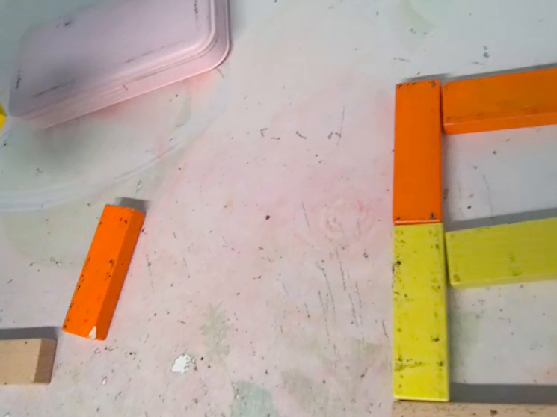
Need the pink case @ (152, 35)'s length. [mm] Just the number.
206

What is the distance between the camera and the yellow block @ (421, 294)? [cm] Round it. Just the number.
28

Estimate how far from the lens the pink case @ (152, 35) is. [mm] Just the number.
399

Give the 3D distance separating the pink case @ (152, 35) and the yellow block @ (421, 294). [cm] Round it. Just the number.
28

